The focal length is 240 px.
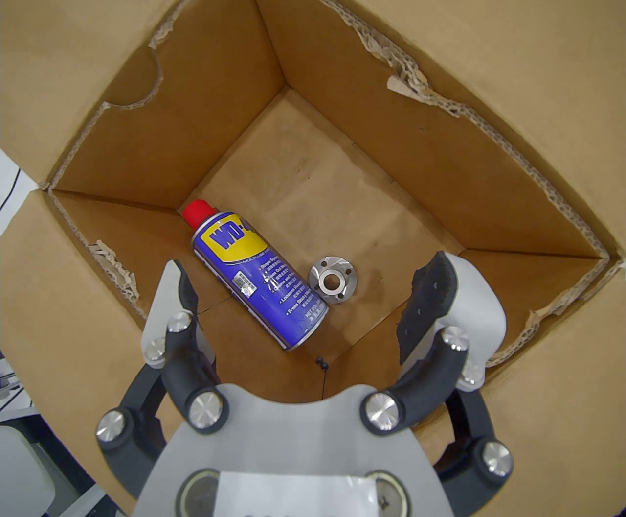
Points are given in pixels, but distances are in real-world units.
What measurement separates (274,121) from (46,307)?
0.281m

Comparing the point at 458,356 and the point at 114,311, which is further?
the point at 114,311

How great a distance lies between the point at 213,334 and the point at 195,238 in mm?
103

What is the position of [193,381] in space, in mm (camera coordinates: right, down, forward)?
(-33, 39, 69)

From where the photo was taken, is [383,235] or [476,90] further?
[383,235]

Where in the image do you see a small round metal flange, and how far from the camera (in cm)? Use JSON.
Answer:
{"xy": [333, 282], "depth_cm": 27.2}

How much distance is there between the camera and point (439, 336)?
0.069 metres

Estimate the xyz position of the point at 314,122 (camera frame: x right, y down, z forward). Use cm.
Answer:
(1.4, -15.4, 27.9)

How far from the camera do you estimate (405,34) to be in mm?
113

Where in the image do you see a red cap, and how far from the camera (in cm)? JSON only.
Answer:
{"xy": [199, 213], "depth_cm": 25.9}

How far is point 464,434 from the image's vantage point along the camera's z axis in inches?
2.65

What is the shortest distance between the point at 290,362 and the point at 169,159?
24.5cm

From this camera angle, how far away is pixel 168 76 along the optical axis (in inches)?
6.87

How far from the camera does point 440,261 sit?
0.087 meters

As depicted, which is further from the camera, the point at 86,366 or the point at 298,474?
the point at 86,366

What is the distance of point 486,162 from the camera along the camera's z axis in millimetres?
129

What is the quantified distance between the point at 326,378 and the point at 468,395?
219 mm

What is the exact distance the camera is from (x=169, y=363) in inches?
2.91

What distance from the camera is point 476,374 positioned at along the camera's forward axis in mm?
68
